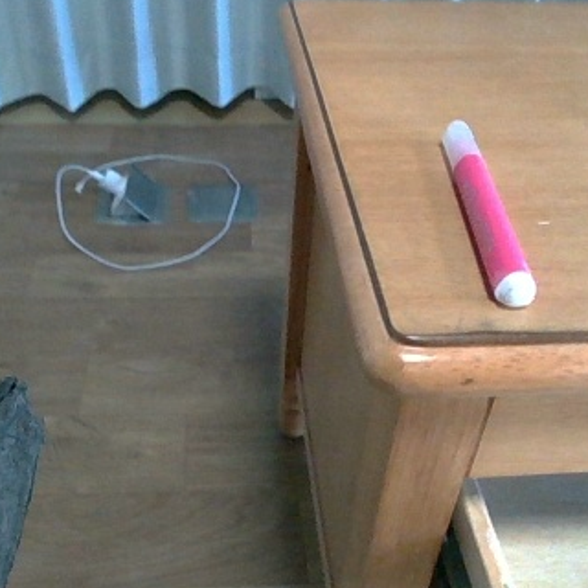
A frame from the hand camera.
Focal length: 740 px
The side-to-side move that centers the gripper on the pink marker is 8.8 cm right.
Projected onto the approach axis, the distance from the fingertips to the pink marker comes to 15.6 cm.
